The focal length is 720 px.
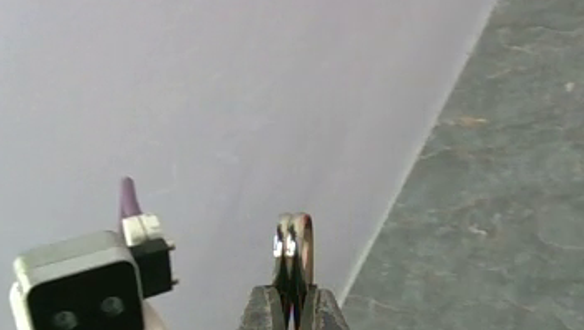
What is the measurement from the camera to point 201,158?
72.8 centimetres

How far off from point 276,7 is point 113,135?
205 mm

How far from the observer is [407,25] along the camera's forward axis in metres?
0.796

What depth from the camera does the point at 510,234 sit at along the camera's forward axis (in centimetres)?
61.1

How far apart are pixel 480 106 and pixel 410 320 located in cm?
22.4

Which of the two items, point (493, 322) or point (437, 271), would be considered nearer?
point (493, 322)

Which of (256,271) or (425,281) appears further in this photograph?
(256,271)

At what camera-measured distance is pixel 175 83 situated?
701 millimetres

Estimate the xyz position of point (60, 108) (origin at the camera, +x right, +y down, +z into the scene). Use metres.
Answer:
(-0.210, -0.050, 0.661)

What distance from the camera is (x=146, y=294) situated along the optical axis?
0.932 ft

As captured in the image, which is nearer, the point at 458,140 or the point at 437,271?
the point at 437,271

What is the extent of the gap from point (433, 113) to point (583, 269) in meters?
0.291

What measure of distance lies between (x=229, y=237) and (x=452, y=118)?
26.4 centimetres

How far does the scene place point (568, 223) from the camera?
0.567 m

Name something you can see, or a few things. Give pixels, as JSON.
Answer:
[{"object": "ring", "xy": [291, 237]}]

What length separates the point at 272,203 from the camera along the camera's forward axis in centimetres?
77.2

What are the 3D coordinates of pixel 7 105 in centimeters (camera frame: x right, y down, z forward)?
(-25.1, -5.2, 64.1)

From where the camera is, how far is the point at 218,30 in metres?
0.709
